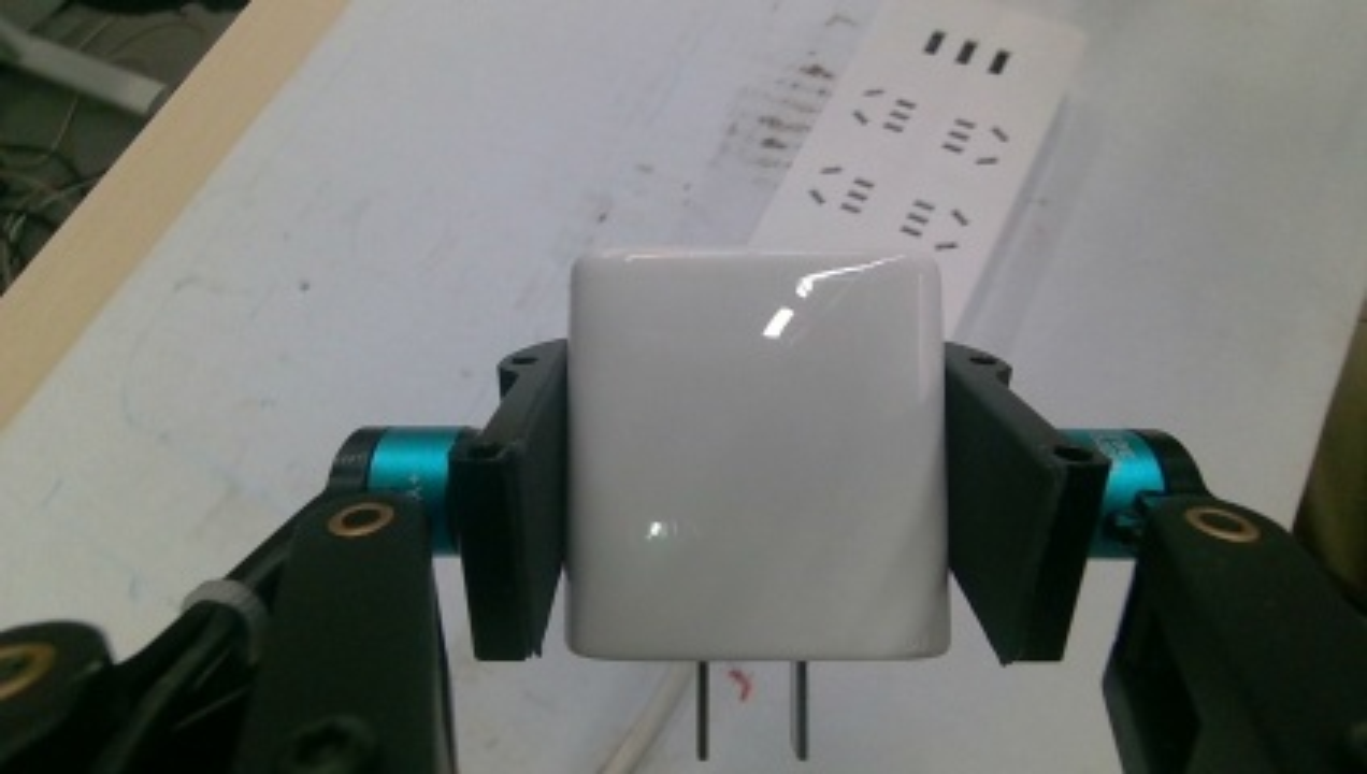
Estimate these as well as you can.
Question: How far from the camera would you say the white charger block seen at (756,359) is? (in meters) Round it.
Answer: Its depth is about 0.09 meters.

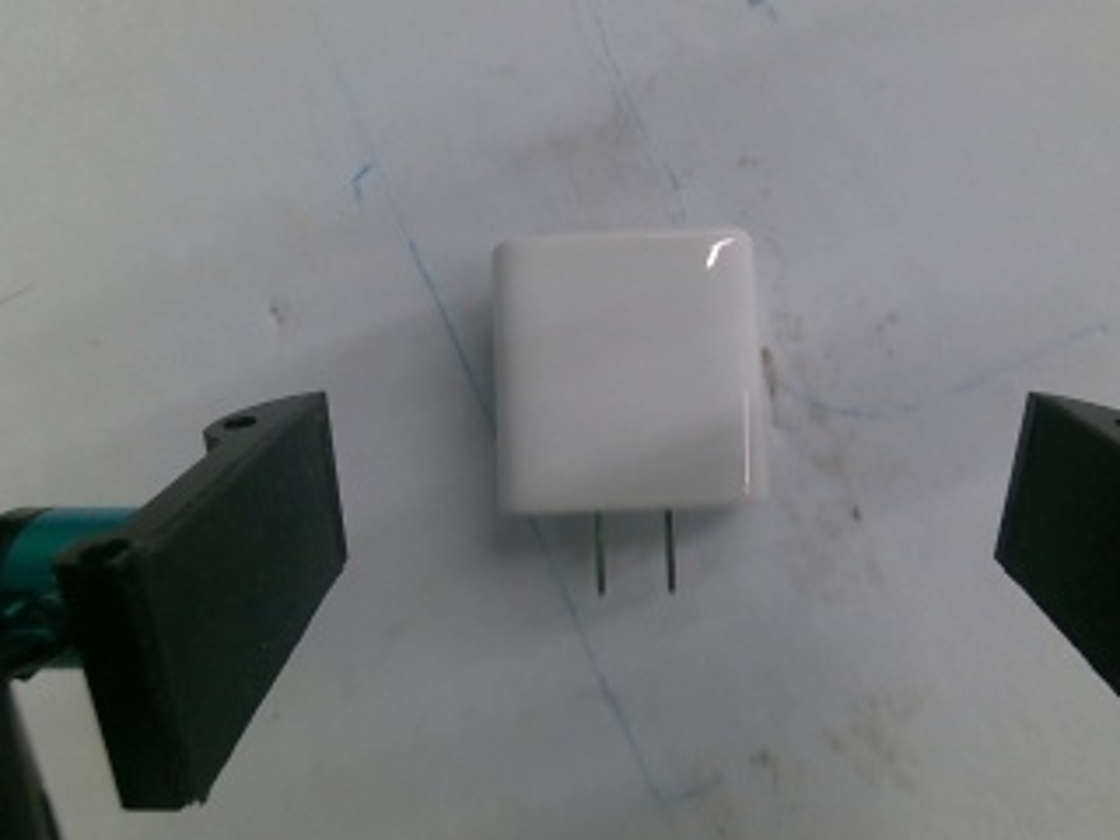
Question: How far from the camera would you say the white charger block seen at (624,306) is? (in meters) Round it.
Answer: Its depth is about 0.13 meters.

